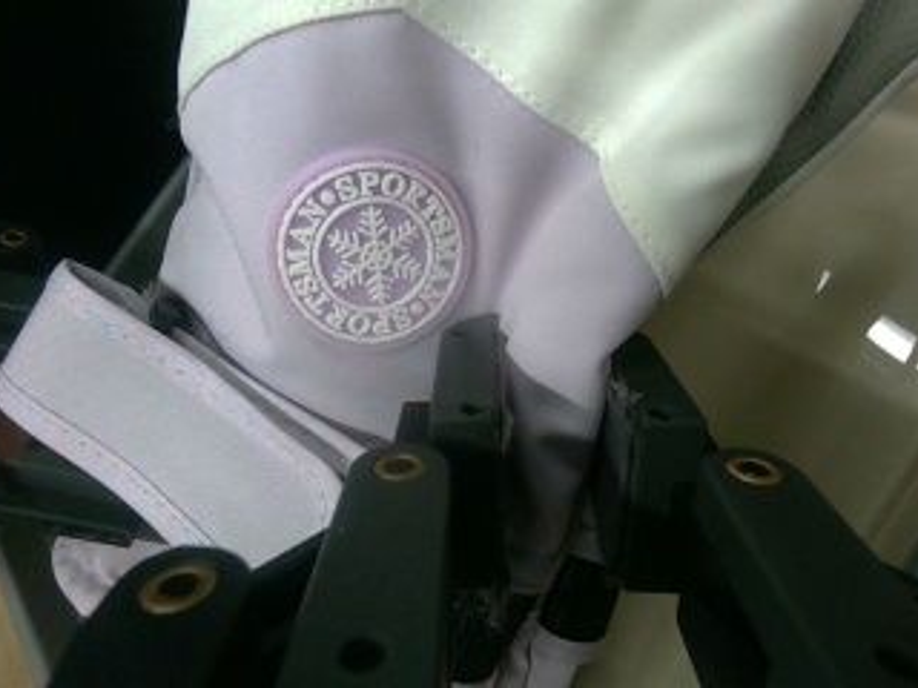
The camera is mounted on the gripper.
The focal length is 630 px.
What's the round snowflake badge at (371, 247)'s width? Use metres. 0.027 metres
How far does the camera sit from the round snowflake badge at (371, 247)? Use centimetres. 8.6 centimetres
